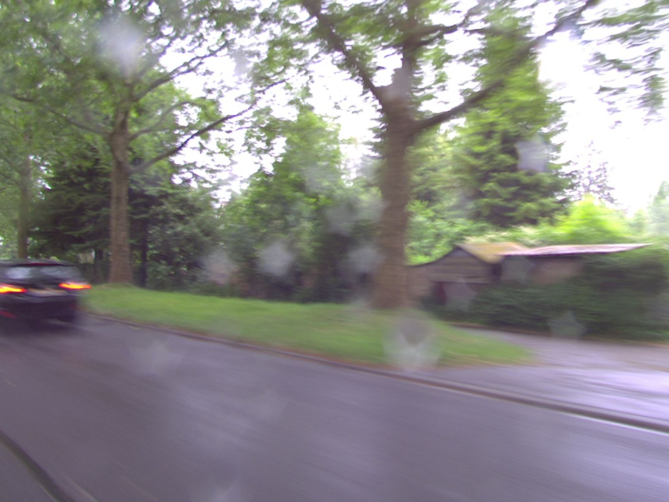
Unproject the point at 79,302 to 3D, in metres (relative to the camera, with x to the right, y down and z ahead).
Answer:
(-4.67, 0.92, 9.41)

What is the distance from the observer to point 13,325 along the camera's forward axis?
8.84 m

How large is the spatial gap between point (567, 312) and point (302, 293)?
10200mm

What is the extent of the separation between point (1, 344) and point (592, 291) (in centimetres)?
1303

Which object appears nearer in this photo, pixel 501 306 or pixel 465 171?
pixel 501 306

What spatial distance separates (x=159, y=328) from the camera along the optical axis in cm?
1067

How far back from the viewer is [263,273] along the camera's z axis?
21.5 m

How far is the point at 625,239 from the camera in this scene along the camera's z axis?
17.7 meters

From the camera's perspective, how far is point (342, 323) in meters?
9.65

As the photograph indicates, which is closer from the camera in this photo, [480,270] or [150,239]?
[480,270]

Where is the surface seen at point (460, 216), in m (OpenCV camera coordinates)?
(7.90, -2.09, 30.33)

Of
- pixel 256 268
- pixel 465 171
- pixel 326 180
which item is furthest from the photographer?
pixel 465 171

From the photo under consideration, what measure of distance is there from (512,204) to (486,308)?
1656cm

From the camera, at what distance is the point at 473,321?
15169mm

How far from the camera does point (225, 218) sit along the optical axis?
2953 cm

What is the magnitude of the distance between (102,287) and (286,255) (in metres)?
11.4

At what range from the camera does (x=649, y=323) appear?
11.6 meters

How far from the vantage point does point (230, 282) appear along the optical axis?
24919mm

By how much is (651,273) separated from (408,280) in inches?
249

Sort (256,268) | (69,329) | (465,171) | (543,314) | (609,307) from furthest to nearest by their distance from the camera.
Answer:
(465,171) > (256,268) > (543,314) > (609,307) > (69,329)

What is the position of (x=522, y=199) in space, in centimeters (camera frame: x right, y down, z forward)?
(1126, -302, 2899)

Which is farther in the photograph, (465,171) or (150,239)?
(465,171)

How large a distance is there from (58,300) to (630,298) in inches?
499
